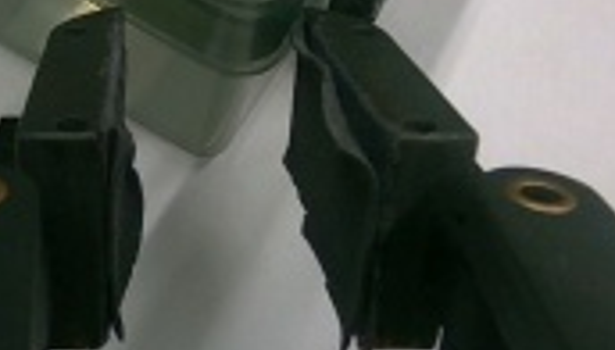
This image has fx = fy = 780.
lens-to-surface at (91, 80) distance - 79 mm
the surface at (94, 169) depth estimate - 70 mm
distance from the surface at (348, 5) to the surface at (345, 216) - 41 mm
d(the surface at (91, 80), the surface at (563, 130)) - 98 mm
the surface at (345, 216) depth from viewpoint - 82 mm
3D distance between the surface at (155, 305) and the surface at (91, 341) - 42 mm
